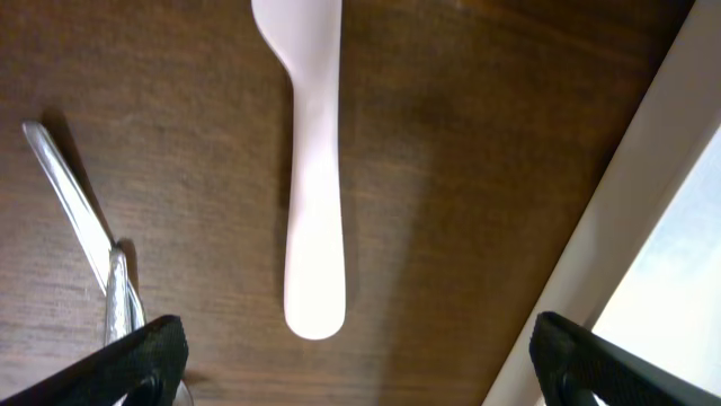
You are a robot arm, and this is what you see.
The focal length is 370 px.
How much left-right adjustment before the fingers are lined up with the spoon located at 299,23? Roughly is fine. Tell me briefly.
Approximately 16 millimetres to the left.
in gripper-cam coordinates, is the spoon located at 299,23 an up move or a down move? Answer in a sentence.
It has to go up to point at the spoon located at 299,23.
Along the approach direction, how far must the gripper still advance to reach the spoon located at 299,23? Roughly is fine. Tell me briefly.
37 millimetres ahead.
